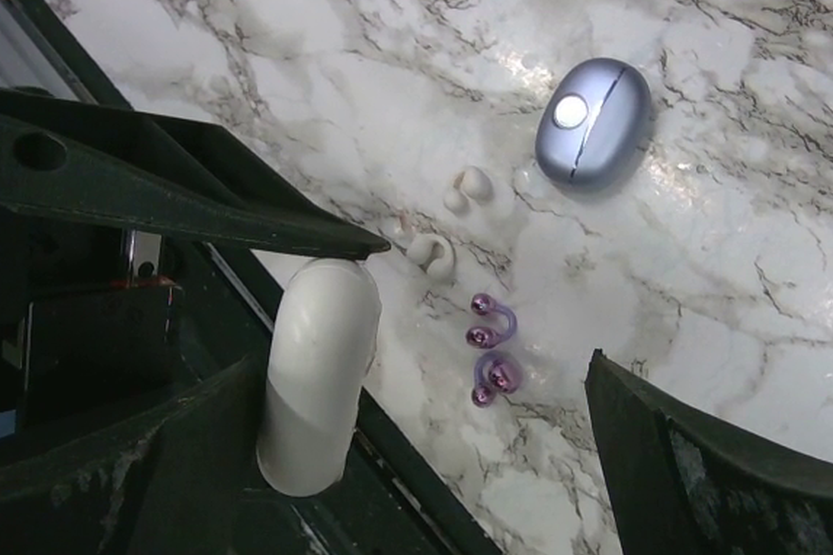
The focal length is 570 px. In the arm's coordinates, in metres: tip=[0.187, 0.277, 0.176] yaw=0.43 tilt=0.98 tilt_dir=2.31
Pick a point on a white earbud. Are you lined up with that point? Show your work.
White earbud: pixel (429, 252)
Where the gripper would land if lowered straight down: (565, 344)
Gap right in the picture ≈ -0.077 m
Gap up in the picture ≈ 0.052 m
Picture right, in the arm's axes = (cos(yaw), sin(yaw)) = (cos(0.43), sin(0.43)) = (0.909, 0.417)
Picture up, in the arm's axes = (-sin(yaw), cos(yaw)) = (-0.417, 0.909)
Move = gap right × picture right + gap up × picture up = -0.077 × (0.909, 0.417) + 0.052 × (-0.417, 0.909) = (-0.092, 0.015) m
Goal = tip + move = (0.187, 0.277) + (-0.092, 0.015) = (0.095, 0.292) m
Distance to move = √((-0.092)² + 0.015²) = 0.093 m
Lined up (within 0.02 m)? 0.093 ≥ 0.02, so no
